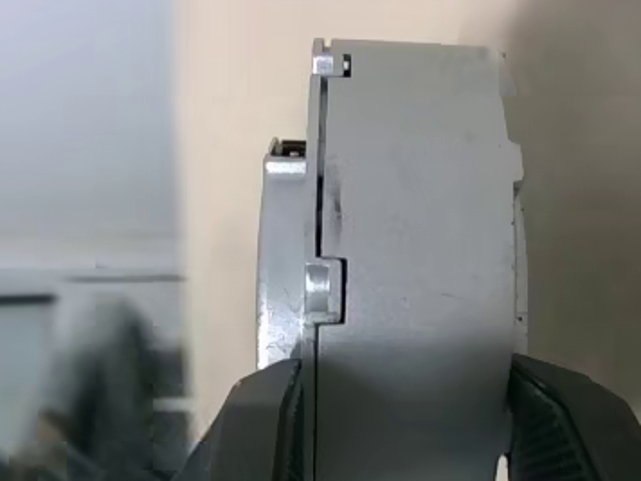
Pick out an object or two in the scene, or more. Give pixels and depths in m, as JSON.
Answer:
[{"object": "lid", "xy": [415, 272], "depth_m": 0.088}, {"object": "motor housing", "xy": [290, 253], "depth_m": 0.099}]

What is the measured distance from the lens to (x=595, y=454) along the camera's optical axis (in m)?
0.069

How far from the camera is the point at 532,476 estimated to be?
80 millimetres

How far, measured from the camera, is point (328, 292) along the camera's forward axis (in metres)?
0.087

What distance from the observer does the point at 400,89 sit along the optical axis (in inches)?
4.09

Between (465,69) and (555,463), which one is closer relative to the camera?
(555,463)

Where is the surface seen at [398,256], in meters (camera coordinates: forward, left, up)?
(0.089, -0.010, -0.002)

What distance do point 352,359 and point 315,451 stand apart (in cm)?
1.4

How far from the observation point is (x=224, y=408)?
0.249 ft

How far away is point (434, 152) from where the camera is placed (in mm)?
97

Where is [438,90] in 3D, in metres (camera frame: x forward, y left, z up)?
(0.104, -0.017, 0.021)

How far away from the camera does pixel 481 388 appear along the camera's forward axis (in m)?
0.088

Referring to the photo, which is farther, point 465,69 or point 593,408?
point 465,69

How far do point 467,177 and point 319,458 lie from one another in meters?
0.042

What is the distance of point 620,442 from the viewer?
0.231ft

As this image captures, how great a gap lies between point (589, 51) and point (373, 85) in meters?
0.074
